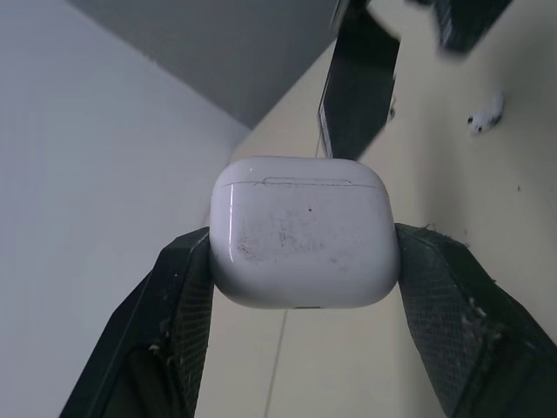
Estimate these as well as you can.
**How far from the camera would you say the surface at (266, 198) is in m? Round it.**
0.09

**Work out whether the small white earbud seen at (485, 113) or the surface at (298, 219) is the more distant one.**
small white earbud seen at (485, 113)

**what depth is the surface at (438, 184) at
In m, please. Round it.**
0.21

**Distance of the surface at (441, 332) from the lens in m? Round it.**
0.07

